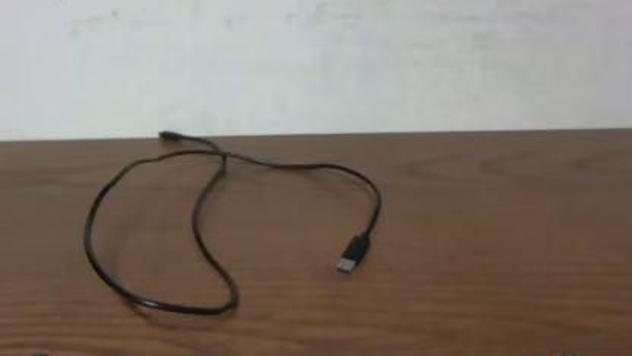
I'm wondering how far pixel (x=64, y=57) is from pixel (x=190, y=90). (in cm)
14.1
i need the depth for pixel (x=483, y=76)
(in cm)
61.5
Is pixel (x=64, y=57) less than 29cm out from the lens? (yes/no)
No
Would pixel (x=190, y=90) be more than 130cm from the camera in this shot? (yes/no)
No
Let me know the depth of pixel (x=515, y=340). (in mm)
326
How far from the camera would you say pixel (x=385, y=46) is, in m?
0.585
